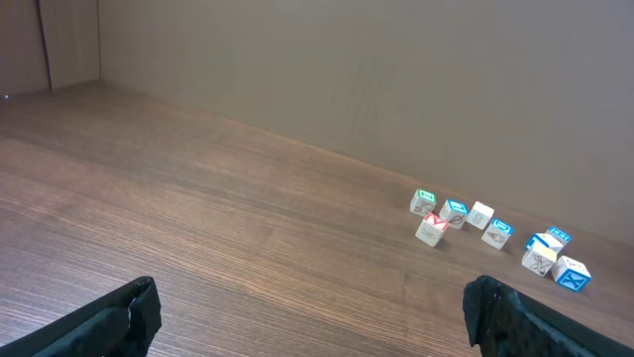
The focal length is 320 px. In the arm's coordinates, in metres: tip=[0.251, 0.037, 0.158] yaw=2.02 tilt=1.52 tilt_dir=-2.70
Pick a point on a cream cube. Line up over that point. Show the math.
Cream cube: pixel (423, 199)
Going straight down, the gripper lands: below the picture
Gap right in the picture ≈ 0.206 m
Gap up in the picture ≈ 0.353 m
Picture right, in the arm's axes = (cos(yaw), sin(yaw)) = (cos(2.02), sin(2.02)) = (-0.434, 0.901)
Picture up, in the arm's axes = (-sin(yaw), cos(yaw)) = (-0.901, -0.434)
Move = gap right × picture right + gap up × picture up = 0.206 × (-0.434, 0.901) + 0.353 × (-0.901, -0.434) = (-0.407, 0.032) m
Target = tip + move = (0.251, 0.037) + (-0.407, 0.032) = (-0.156, 0.069) m
Length of the move = √((-0.407)² + 0.032²) = 0.408 m
Lined up already (within 0.02 m)? 0.408 ≥ 0.02, so no
